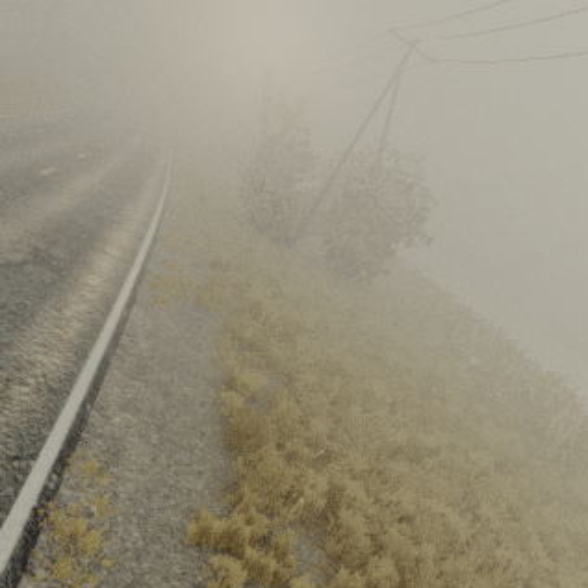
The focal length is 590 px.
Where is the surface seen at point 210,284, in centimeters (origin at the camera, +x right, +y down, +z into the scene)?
(-216, -31, 1584)

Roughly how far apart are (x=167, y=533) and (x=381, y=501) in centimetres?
398

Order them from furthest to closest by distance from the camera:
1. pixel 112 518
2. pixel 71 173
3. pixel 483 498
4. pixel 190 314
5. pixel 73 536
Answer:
1. pixel 71 173
2. pixel 190 314
3. pixel 483 498
4. pixel 112 518
5. pixel 73 536

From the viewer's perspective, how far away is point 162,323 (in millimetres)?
12562

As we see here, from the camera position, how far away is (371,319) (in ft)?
71.6

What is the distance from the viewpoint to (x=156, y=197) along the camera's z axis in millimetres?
24747

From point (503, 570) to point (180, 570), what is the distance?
591 cm

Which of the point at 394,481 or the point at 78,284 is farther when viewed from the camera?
the point at 78,284

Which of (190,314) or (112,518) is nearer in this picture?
(112,518)

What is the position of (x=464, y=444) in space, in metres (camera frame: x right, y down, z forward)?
(4.03, 3.45, 14.10)

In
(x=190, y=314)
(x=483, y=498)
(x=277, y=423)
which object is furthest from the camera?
(x=190, y=314)

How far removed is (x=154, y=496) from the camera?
740 centimetres

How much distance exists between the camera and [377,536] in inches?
350

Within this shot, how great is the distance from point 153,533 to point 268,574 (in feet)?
4.34

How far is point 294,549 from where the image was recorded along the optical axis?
774 cm

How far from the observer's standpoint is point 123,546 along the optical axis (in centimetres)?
644

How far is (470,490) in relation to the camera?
11872 millimetres

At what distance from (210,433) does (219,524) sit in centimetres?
254

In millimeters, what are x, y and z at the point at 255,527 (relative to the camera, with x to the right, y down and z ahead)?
(-428, 2670, 7226)

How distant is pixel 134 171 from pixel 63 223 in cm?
1378

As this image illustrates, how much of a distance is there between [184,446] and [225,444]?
0.76 metres

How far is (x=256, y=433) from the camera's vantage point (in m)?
9.29
